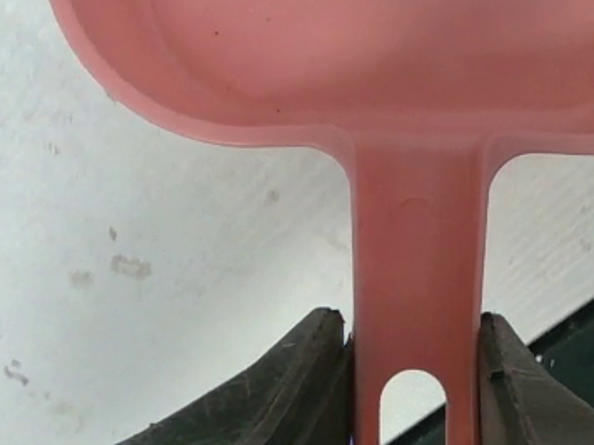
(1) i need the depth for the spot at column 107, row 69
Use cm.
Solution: I'd estimate 13.7cm.
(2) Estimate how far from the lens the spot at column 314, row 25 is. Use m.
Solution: It's about 0.153m away.
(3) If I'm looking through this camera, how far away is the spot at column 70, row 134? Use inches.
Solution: 8.6in or so.
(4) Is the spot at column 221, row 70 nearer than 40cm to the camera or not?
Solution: yes
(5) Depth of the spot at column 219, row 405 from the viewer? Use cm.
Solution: I'd estimate 9.5cm.
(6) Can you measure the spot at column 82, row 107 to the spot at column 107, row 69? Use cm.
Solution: ~8.2cm
